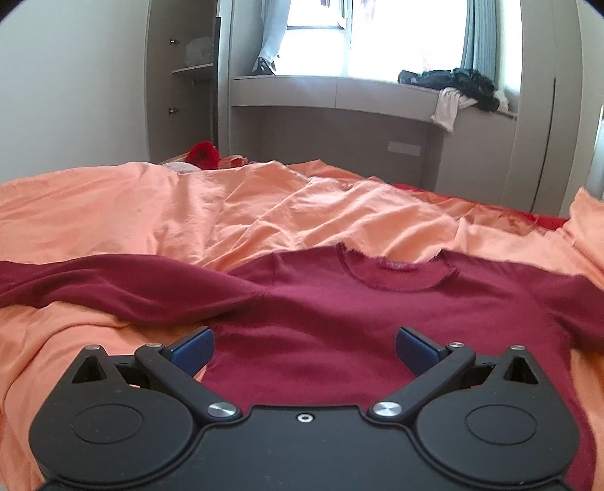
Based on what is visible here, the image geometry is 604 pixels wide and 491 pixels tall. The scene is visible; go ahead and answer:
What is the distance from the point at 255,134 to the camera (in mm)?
2071

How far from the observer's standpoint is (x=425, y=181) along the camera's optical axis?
1.938 m

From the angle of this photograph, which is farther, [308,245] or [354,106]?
[354,106]

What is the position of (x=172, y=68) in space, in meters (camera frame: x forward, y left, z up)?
(1.603, 1.040, 1.497)

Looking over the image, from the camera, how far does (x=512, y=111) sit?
4.244ft

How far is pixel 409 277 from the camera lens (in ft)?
1.270

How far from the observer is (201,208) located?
594 millimetres

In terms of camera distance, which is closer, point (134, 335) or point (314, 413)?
point (314, 413)

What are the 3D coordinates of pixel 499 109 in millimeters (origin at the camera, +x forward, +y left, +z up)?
(1270, -1208, 967)

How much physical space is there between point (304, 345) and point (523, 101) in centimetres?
197.7

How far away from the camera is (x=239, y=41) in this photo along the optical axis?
1.478m

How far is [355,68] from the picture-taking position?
195.5 cm

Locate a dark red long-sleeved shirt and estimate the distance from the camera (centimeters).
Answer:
[340,314], 30.3 centimeters

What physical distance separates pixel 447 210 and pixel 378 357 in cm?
91.8

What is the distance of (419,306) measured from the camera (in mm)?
313

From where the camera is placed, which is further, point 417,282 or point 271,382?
point 417,282

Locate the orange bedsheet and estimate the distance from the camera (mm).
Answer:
(151, 212), 579 mm

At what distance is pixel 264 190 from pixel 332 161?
1.750 metres

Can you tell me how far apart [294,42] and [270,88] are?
859mm
